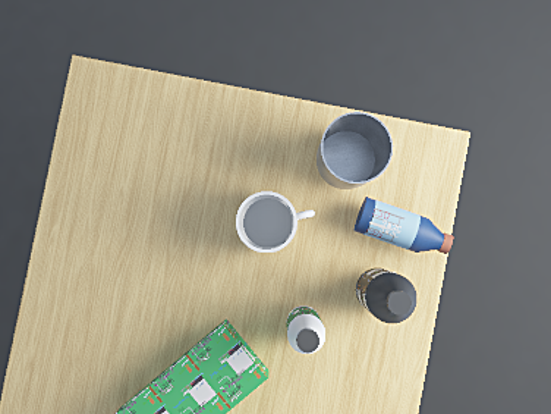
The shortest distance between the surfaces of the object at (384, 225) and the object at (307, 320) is 13.5 cm.
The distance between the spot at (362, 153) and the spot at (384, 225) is 12.6 cm.
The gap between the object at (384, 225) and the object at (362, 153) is 1.8 cm.
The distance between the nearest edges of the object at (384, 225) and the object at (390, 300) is 3.9 cm.
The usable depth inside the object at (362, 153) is 14.1 cm.
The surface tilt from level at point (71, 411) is 0 degrees.
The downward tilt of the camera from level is 88 degrees.
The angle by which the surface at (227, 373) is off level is 0 degrees.
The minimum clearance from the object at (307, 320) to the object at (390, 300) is 6.5 cm.
